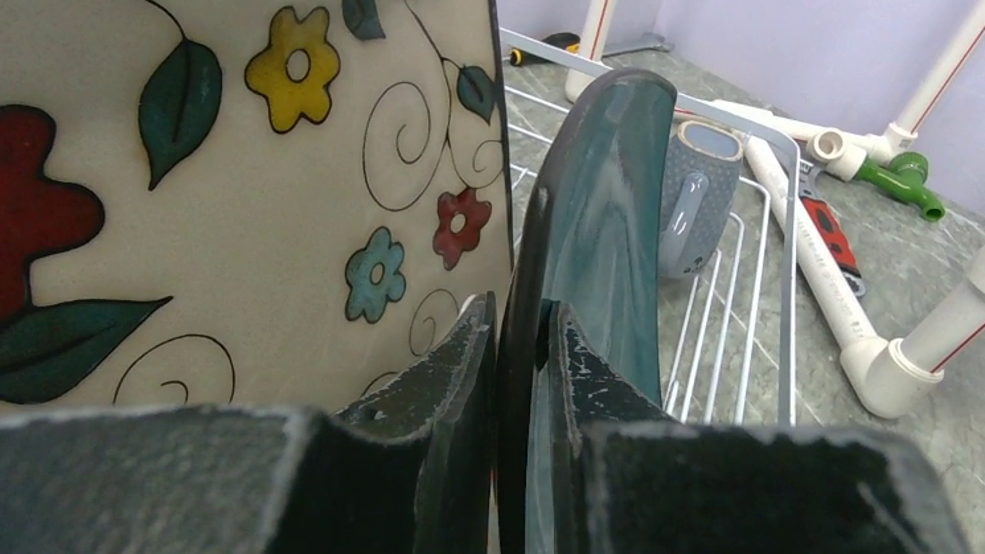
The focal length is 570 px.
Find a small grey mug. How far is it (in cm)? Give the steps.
Location: (706, 150)
Edge pixels: (688, 274), (708, 125)
Apparent span = √((708 - 688)² + (274 - 125)²) = 150 px
Actual span ≈ 9.7 cm
Depth = focal length · actual span / apparent span = 570 · 9.7 / 150 = 36.9 cm
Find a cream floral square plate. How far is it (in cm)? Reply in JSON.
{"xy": [250, 188], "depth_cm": 14.6}
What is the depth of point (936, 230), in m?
0.585
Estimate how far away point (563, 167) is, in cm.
14.8
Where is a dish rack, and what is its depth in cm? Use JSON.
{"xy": [702, 344], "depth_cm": 38.0}
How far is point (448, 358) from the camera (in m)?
0.101
